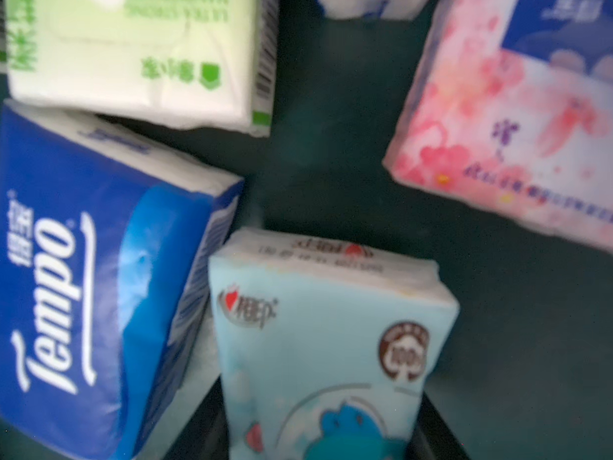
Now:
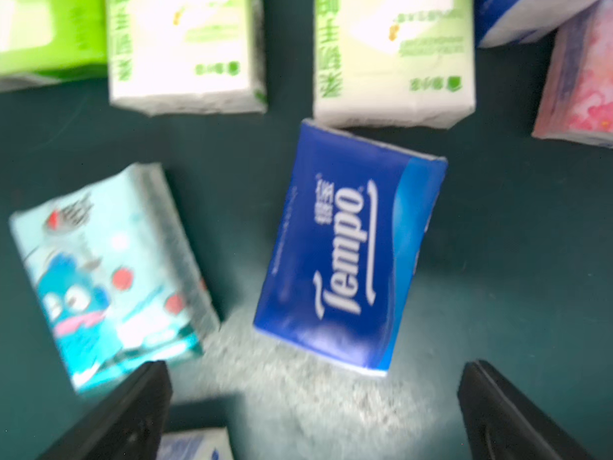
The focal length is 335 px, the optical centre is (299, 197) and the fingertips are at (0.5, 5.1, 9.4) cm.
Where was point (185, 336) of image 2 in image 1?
out of view
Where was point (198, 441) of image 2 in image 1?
out of view
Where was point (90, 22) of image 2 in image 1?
out of view
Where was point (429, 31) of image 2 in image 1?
out of view
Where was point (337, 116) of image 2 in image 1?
[40, 102]
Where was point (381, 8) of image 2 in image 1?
out of view
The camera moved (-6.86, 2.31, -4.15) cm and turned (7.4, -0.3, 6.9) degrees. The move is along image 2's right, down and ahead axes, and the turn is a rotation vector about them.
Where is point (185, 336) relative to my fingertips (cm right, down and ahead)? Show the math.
In image 1: out of view, so can't triangulate
Estimated depth ≈ 12.4 cm
Right of the camera ≈ -4.3 cm
Down from the camera ≈ 4.8 cm
Offset = (right, down, depth) - fingertips = (-4.3, 4.8, 12.4) - (0.5, 5.1, 9.4) = (-4.8, -0.3, 3.0) cm
Is that point where the fingertips would close? no
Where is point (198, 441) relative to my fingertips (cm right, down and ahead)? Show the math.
In image 1: out of view, so can't triangulate
Estimated depth ≈ 14.2 cm
Right of the camera ≈ -4.3 cm
Down from the camera ≈ 9.7 cm
Offset = (right, down, depth) - fingertips = (-4.3, 9.7, 14.2) - (0.5, 5.1, 9.4) = (-4.8, 4.6, 4.8) cm
Is that point where the fingertips would close? no
